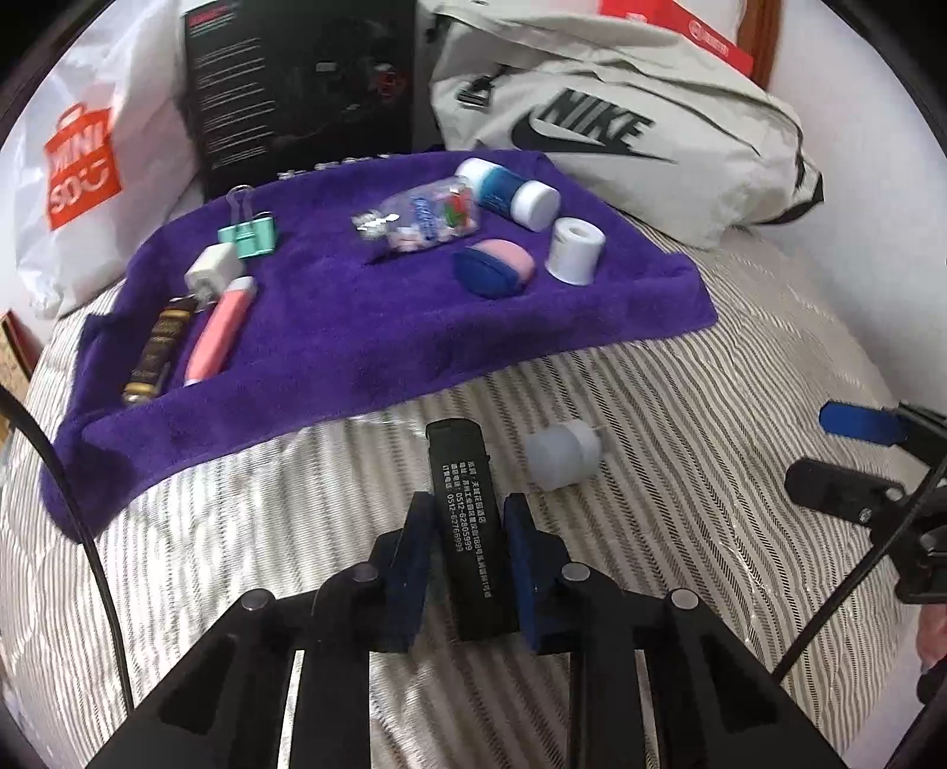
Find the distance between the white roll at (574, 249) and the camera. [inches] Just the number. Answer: 7
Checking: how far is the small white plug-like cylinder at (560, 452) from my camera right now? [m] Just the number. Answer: 0.13
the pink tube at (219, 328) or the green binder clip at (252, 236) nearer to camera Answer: pink tube
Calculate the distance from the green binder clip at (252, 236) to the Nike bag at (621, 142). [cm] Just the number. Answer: 29
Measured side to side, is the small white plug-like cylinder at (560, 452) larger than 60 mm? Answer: no
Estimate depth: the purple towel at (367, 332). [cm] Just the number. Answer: 12
